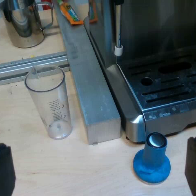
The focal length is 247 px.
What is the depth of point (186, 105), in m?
0.353
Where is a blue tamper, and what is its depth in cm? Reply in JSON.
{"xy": [152, 160], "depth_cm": 31.4}
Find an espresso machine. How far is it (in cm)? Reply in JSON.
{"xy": [155, 24], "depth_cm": 39.1}
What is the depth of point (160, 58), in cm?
42.5
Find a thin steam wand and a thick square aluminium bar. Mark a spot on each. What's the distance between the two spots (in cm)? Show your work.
Thin steam wand: pixel (118, 28), depth: about 37.0 cm
Thick square aluminium bar: pixel (89, 81), depth: about 40.7 cm
Difference in the image plane: about 8.6 cm
Depth difference = 40.7 - 37.0 = 3.7 cm
Straight-line distance = sqrt(difference in the image plane^2 + depth difference^2) = sqrt(8.6^2 + 3.7^2) = 9.4 cm
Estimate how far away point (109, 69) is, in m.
0.421
